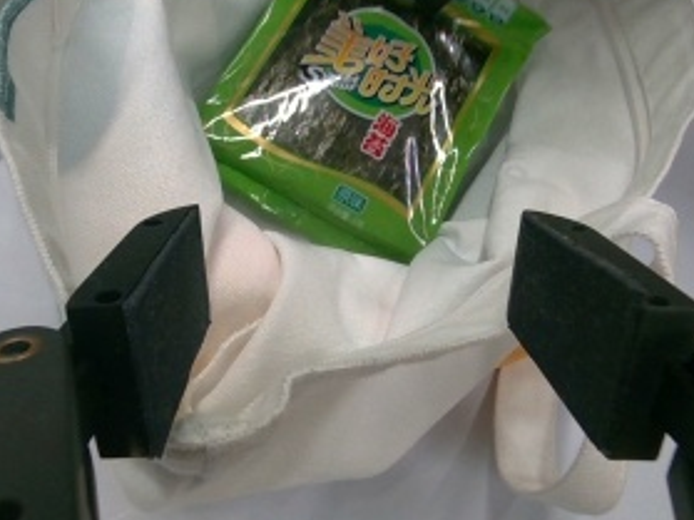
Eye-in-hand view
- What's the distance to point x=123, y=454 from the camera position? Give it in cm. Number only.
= 7.9
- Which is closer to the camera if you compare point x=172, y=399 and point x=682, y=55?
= point x=172, y=399
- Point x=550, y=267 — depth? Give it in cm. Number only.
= 9.8
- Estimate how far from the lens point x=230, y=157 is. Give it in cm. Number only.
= 21.1
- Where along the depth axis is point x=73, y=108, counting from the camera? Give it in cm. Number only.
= 14.0
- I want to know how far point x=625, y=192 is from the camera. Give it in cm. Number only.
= 20.7
